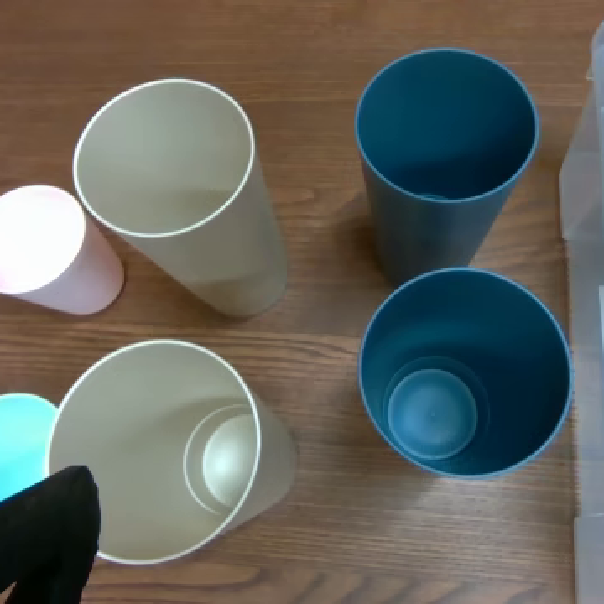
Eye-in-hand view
<question>After rotating the frame by 180°, which direction from the blue cup located at [465, 373], left or right, would you look to find the pink cup located at [42, 249]?</question>
<answer>Right</answer>
<question>Trimming the picture strip by strip from its top, does the pink cup located at [42, 249] survive longer than the blue cup located at [465, 373]?</question>
<answer>No</answer>
<question>After a horizontal mirror of the image, is the pink cup located at [42, 249] found to the right or left of the blue cup located at [465, 373]?</question>
<answer>Right</answer>
<question>Pushing it away from the image centre, which direction does the cream cup located at [158, 452] go: right or left?</question>
<answer>Left</answer>
